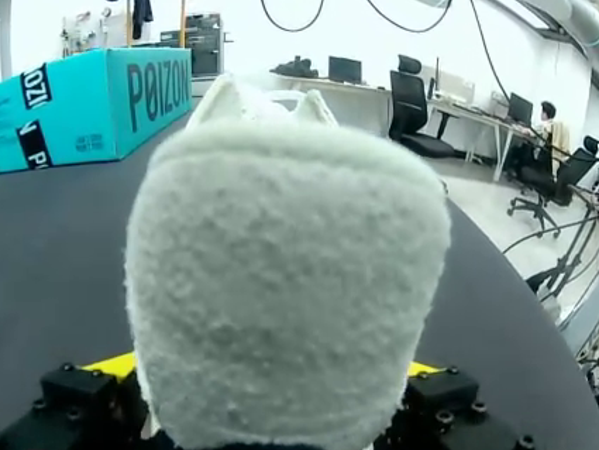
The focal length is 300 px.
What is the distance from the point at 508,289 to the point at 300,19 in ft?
10.344

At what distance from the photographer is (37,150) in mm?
303

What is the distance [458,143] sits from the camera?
10.853ft

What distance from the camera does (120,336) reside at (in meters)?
0.125

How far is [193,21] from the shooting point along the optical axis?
214.0 cm

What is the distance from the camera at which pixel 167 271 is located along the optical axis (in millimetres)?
43

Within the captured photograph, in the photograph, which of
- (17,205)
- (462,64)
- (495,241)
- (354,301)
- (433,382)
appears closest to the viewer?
(354,301)

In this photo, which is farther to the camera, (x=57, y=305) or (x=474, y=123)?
(x=474, y=123)

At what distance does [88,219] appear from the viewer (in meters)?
0.215

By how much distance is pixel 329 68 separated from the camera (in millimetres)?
2674

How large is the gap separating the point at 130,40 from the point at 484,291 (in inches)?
114.46

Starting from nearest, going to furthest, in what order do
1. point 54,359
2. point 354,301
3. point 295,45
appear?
point 354,301 → point 54,359 → point 295,45

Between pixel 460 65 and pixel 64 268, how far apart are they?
400.5cm

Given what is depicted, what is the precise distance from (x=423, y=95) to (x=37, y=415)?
9.345 feet

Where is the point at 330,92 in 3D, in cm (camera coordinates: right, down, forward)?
(37.6, -146.1, 304.7)

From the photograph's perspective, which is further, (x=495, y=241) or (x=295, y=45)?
(x=295, y=45)

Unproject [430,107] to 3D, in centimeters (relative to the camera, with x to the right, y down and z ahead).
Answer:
(133.9, -117.6, 261.4)

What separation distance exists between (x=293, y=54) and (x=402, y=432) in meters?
3.189

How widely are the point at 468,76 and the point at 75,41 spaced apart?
4614mm

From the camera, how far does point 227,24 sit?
2.433 m

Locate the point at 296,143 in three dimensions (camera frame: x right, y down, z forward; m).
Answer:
(0.000, -0.012, 0.041)

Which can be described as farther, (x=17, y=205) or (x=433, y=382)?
(x=17, y=205)

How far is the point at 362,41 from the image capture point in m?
2.679
